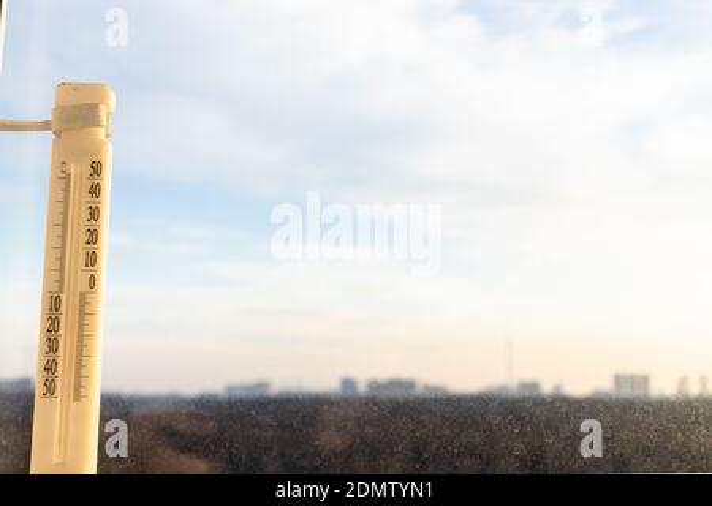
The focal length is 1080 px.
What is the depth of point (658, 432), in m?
0.618
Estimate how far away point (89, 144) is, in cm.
49.9
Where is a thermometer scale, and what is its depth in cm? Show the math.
Location: (75, 283)
Endpoints: (62, 470), (84, 84)
Span in pixels = √((84 − 62)² + (470 − 84)²) = 387 px
Actual span ≈ 17.5 cm
Depth = focal length × actual span / span in pixels = 1080 × 17.5 / 387 = 48.8 cm
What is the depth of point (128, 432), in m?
0.614
